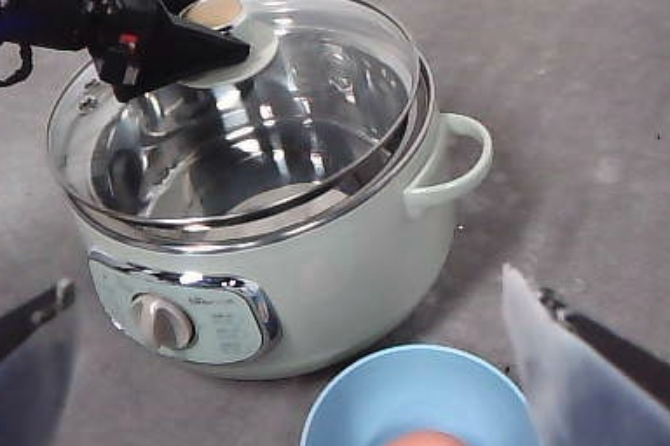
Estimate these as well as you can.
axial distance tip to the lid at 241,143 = 0.412 m
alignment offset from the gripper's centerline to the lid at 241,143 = 0.041 m left, 0.126 m down
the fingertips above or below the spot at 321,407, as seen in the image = above
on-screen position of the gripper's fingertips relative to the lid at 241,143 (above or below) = below
